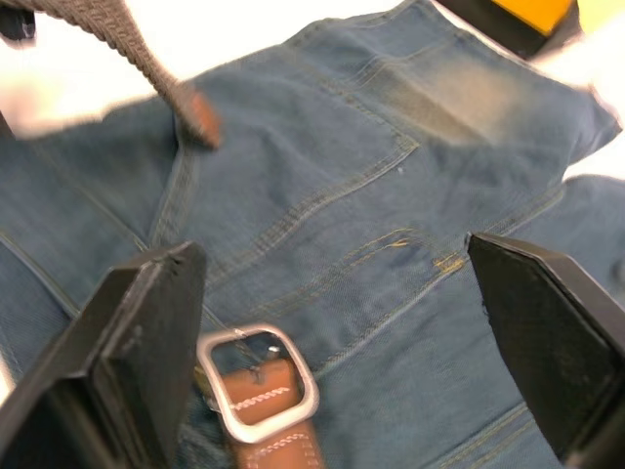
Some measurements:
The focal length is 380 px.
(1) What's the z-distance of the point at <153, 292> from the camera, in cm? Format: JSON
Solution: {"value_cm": 6.9}
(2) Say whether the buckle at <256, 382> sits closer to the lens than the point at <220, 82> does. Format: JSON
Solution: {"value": true}
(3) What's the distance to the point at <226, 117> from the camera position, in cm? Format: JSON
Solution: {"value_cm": 26.4}
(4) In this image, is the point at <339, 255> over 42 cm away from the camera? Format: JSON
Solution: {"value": false}
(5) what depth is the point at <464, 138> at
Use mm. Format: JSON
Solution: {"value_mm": 320}
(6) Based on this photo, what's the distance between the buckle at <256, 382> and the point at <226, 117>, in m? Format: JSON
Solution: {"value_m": 0.178}
